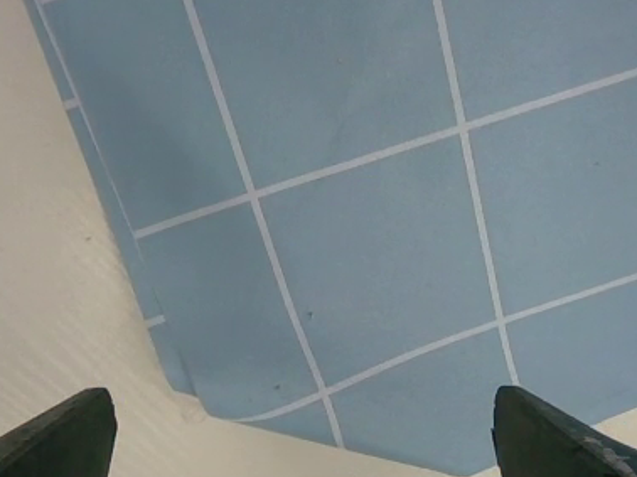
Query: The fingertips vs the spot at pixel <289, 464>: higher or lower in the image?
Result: The fingertips are higher in the image.
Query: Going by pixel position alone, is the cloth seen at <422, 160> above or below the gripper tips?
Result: The cloth seen at <422, 160> appears above the gripper tips in the camera image.
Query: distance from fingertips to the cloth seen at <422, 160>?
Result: 5.1 in away.
